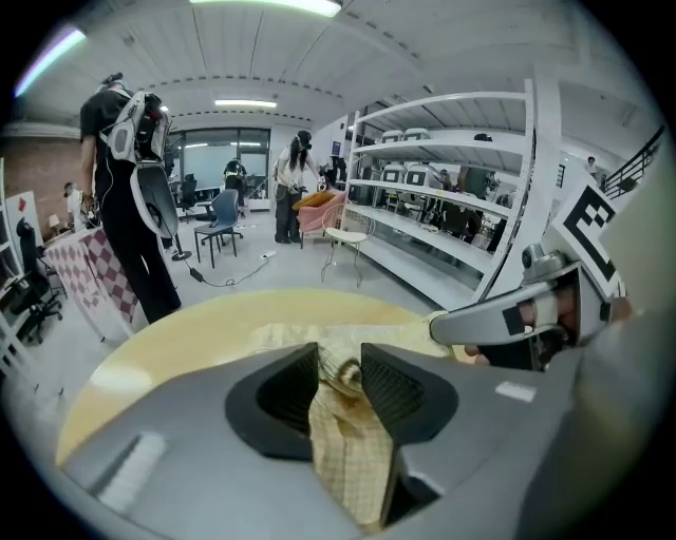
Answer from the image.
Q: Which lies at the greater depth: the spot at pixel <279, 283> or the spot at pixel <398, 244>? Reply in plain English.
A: Of the spot at pixel <279, 283> and the spot at pixel <398, 244>, the more remote from the camera is the spot at pixel <398, 244>.
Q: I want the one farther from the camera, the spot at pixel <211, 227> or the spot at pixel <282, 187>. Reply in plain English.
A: In this photo, of the spot at pixel <211, 227> and the spot at pixel <282, 187>, the more distant one is the spot at pixel <282, 187>.
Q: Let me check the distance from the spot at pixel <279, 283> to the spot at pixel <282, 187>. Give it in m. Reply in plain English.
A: As the crow flies, the spot at pixel <279, 283> to the spot at pixel <282, 187> is 1.43 m.
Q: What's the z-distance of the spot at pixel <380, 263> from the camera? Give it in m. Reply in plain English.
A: The depth of the spot at pixel <380, 263> is 1.84 m.
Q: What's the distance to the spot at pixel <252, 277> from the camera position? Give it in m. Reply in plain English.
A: The spot at pixel <252, 277> appears at a camera distance of 1.50 m.
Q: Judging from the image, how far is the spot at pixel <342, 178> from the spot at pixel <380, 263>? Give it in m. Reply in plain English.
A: In the real scene, the spot at pixel <342, 178> and the spot at pixel <380, 263> are separated by 4.22 m, point to point.
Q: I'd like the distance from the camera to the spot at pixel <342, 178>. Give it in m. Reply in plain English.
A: The spot at pixel <342, 178> has a depth from the camera of 4.91 m.
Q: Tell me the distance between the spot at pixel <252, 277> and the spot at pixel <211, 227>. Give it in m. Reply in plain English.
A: Straight-line distance, the spot at pixel <252, 277> to the spot at pixel <211, 227>: 0.84 m.
